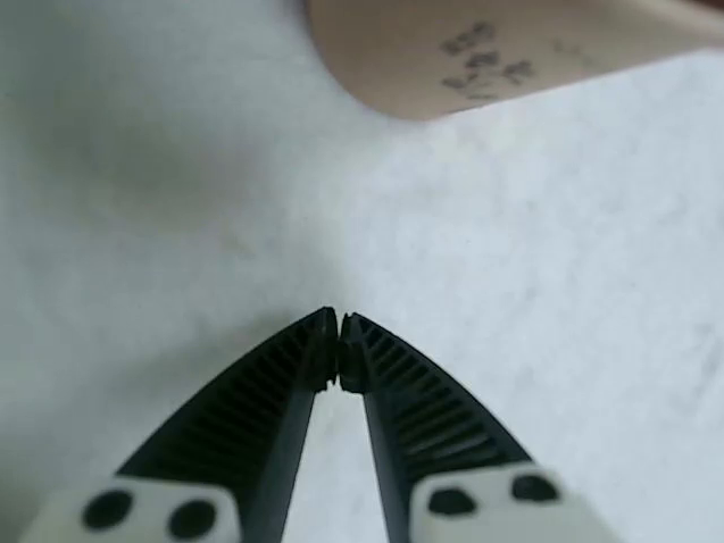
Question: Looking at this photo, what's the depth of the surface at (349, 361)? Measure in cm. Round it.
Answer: 12 centimetres.

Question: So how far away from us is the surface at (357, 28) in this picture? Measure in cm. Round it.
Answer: 11 centimetres.

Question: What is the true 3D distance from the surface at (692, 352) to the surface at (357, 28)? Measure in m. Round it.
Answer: 0.17 metres.

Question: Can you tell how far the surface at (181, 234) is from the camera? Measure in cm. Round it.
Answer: 15 centimetres.

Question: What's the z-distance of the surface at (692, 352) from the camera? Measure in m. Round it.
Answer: 0.19 metres.

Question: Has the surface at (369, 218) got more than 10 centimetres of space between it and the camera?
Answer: Yes.

